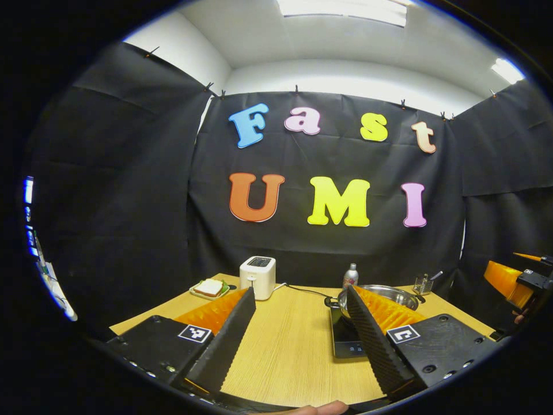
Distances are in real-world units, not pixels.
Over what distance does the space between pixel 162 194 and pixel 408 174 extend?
1.410 metres

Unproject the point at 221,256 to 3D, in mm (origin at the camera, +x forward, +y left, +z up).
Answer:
(978, 318, -305)

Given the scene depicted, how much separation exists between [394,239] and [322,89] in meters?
1.351

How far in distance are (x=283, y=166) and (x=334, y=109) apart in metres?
0.579

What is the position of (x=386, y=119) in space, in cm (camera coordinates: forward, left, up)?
(96.4, -72.5, 70.8)

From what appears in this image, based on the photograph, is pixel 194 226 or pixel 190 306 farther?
pixel 194 226

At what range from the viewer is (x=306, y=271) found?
92.1cm

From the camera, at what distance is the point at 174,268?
2.814ft

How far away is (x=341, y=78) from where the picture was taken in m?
1.153

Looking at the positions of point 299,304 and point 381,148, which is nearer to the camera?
point 299,304

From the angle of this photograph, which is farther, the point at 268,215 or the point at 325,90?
the point at 325,90

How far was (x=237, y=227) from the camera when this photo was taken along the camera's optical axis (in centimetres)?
97.8

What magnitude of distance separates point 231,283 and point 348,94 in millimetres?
1613

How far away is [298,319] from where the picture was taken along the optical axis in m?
0.498

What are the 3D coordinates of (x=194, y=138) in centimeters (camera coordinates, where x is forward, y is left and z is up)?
(104.9, 55.4, 50.3)

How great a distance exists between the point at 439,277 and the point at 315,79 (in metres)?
1.917

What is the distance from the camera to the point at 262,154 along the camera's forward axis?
1.017 m

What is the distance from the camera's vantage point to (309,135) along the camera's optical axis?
1.007m

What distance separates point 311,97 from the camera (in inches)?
40.97

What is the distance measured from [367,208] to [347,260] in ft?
1.130

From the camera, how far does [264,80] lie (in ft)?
4.075

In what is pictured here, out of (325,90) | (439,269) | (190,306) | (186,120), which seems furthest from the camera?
(325,90)

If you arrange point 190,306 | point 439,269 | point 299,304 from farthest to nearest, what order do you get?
point 439,269, point 299,304, point 190,306
